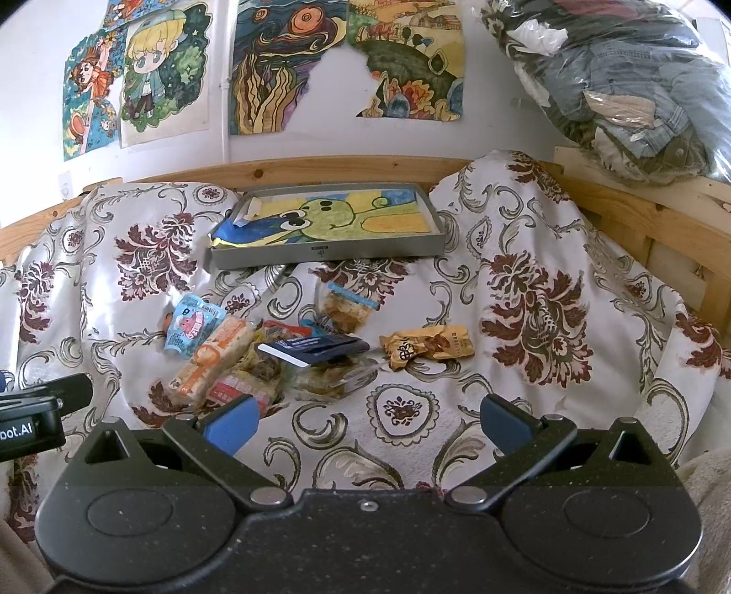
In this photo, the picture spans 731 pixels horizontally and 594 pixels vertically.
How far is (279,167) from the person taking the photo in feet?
2.089

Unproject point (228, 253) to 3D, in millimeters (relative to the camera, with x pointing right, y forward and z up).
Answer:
(-207, 465, 90)

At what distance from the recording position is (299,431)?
0.873ft

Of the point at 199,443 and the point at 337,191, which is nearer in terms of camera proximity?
the point at 199,443

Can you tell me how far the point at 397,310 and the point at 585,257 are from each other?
0.247m

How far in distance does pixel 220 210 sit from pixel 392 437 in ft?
1.670

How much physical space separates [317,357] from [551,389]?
0.225 meters

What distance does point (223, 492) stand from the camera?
0.177 feet

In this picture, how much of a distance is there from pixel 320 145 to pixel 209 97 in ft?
0.964

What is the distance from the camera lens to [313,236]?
0.550m

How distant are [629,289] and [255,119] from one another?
76.4cm

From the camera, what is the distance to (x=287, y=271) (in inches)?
19.75

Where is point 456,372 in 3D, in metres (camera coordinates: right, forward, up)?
(0.090, 0.344, -0.059)

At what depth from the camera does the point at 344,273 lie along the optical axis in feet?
1.536

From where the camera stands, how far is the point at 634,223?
1.365ft

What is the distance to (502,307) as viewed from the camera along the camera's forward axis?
1.205ft

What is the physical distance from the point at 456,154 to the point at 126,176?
814 mm

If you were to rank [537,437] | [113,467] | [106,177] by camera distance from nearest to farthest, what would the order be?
[113,467] → [537,437] → [106,177]

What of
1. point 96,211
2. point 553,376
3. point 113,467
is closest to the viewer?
point 113,467

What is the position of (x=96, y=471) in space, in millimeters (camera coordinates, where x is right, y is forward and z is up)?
(-59, 50, -34)

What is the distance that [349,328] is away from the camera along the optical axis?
1.363 feet

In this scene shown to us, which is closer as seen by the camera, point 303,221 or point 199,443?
point 199,443
